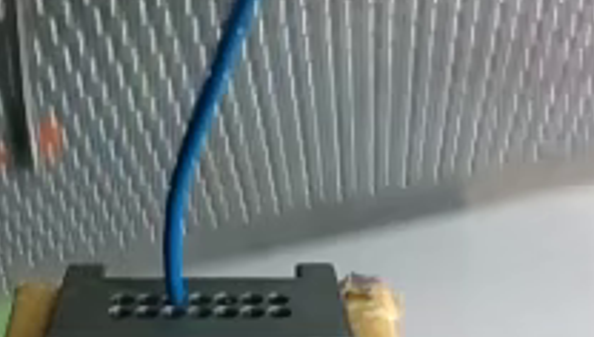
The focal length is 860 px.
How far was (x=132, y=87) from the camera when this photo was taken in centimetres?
37.4

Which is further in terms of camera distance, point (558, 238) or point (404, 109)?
point (558, 238)

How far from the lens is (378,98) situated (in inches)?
16.57

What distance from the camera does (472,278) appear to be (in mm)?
625

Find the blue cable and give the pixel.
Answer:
(218,75)

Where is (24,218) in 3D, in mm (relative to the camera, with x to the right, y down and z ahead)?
(-144, 26, 441)

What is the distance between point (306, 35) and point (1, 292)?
26.0 centimetres

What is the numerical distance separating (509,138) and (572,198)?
0.097 meters

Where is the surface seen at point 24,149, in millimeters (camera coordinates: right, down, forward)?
(-129, -9, 396)

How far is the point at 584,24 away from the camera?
0.409m

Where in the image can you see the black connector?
(198, 332)

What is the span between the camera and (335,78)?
15.75 inches

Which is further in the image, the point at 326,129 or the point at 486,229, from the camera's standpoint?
the point at 486,229

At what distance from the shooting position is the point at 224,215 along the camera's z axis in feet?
1.572

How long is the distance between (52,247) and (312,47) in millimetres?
195

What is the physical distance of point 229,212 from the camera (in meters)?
0.477

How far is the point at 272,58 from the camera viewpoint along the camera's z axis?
38.0 centimetres

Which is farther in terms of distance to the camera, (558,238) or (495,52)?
(558,238)

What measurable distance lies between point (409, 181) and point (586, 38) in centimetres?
12.1
